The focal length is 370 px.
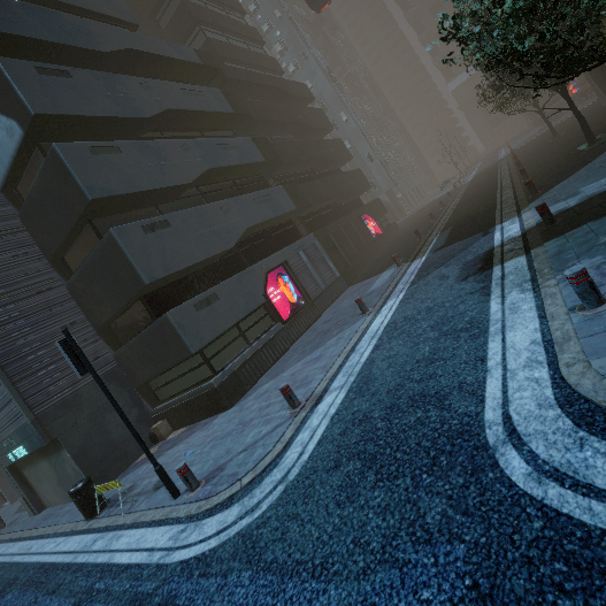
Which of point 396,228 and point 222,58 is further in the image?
point 396,228

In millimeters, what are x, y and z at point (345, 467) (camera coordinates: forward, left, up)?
(5077, -558, -2172)

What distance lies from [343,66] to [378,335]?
66894mm

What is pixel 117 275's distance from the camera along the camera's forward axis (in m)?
11.4

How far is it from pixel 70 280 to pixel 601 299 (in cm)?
1434

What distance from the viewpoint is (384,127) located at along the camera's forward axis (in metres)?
63.7

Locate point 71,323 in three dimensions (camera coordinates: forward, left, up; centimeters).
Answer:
(1265, 809, -69)

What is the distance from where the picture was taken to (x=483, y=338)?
6.01m

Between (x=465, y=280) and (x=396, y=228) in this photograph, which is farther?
(x=396, y=228)

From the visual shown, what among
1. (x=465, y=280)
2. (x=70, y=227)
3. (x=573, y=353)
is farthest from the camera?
(x=70, y=227)

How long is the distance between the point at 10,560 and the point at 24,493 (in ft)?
12.9

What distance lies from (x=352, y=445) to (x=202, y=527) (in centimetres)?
272

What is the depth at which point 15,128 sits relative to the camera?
10.9 meters

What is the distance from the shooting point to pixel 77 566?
748cm

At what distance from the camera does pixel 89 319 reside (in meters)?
13.1

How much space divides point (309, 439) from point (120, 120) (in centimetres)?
1300

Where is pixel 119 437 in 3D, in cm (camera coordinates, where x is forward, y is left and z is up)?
(1244, 618, -447)

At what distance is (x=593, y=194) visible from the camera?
29.8 ft

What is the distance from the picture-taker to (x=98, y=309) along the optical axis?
1258 cm

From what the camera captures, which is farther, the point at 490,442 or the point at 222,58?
the point at 222,58

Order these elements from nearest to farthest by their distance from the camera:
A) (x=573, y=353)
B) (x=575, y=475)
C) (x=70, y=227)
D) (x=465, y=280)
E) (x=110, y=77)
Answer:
(x=575, y=475) < (x=573, y=353) < (x=465, y=280) < (x=70, y=227) < (x=110, y=77)

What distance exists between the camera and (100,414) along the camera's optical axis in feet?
40.3

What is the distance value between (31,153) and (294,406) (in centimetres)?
1203
